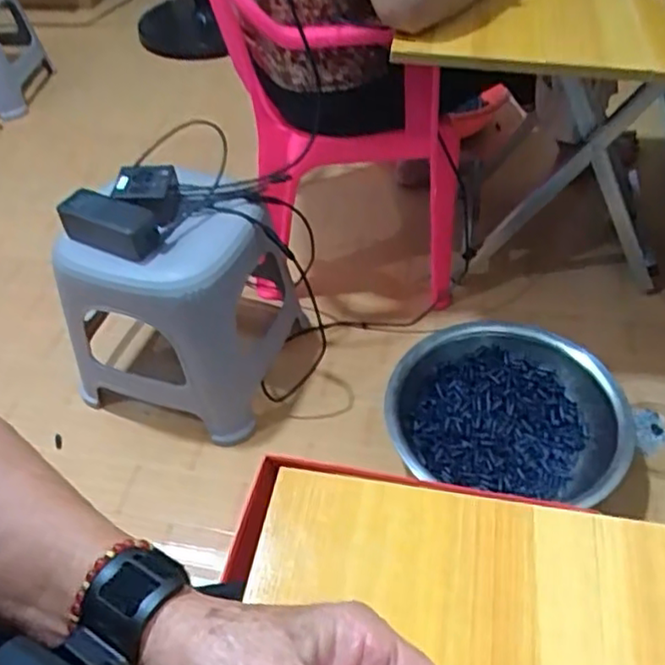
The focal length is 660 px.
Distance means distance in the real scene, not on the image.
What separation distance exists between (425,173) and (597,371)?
23.35 inches

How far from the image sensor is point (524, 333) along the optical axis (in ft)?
3.328

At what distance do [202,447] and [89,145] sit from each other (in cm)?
106.0

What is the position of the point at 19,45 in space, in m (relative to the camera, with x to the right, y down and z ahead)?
(-0.892, -0.820, 1.890)

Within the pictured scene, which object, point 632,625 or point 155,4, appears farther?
point 155,4

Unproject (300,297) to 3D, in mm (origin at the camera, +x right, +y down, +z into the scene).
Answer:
(-57, -63, 1198)

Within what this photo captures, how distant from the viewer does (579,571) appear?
364 mm

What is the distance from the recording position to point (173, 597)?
29.6 centimetres

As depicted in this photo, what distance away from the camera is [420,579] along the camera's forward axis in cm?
36.5

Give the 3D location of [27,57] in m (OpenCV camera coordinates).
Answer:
(-0.884, -0.796, 1.920)

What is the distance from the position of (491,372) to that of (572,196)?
0.487m

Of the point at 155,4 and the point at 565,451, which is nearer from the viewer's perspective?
the point at 565,451

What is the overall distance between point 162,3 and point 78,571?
2.438 meters

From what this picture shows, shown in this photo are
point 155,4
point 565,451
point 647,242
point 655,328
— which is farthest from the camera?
point 155,4

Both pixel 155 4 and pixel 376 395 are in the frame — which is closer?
pixel 376 395

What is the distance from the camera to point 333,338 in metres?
1.179

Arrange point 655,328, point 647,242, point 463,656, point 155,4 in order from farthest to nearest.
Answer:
point 155,4 > point 647,242 > point 655,328 > point 463,656

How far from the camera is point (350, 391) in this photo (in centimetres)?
108.4

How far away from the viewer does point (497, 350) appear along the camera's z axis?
1.028 meters

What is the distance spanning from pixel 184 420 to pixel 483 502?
748 millimetres

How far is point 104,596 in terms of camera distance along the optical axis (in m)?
0.295

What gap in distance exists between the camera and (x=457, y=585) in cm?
36.1

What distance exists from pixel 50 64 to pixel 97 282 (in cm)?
134.1
